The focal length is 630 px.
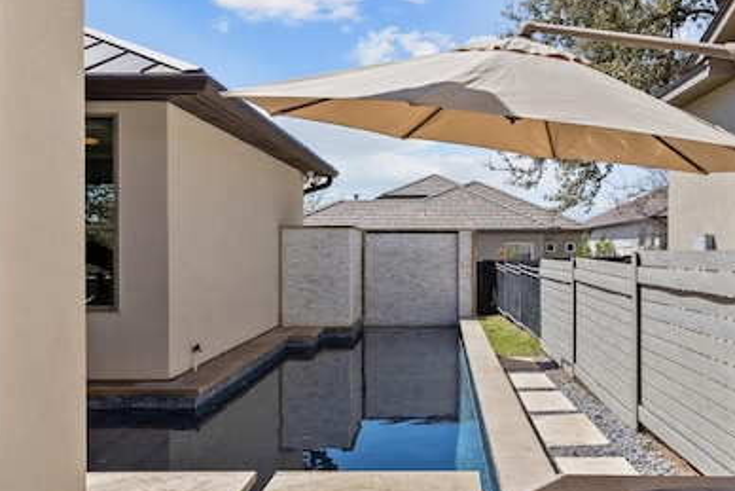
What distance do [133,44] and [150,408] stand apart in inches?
176

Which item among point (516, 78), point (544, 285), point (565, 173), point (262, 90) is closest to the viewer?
point (516, 78)

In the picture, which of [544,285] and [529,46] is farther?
[544,285]

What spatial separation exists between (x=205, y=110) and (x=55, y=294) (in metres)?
5.84

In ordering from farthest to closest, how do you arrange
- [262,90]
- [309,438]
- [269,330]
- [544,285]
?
[269,330] > [544,285] > [309,438] > [262,90]

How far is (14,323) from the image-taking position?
278cm

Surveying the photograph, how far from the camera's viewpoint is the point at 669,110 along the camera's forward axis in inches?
126

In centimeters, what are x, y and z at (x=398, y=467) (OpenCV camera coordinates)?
(29, 196, 564)

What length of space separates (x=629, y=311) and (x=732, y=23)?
5718 mm

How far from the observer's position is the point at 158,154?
7.96 metres

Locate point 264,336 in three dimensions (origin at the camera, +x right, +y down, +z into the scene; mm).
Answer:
(-1861, 1682, 12057)

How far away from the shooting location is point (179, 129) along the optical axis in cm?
828

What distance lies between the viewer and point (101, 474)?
4.62 m

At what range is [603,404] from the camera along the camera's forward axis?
6.76 m

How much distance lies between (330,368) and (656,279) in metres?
6.29

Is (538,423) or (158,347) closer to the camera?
(538,423)

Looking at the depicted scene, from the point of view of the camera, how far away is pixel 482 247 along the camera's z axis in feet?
74.4

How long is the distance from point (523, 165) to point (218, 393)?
12.3 metres

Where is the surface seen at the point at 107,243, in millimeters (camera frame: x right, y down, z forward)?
(-3093, -24, 8057)

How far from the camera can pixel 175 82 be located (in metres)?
7.39

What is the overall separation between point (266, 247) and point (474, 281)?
5.30 metres

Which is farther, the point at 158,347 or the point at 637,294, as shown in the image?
the point at 158,347

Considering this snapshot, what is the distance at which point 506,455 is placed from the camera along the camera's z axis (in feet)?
15.4
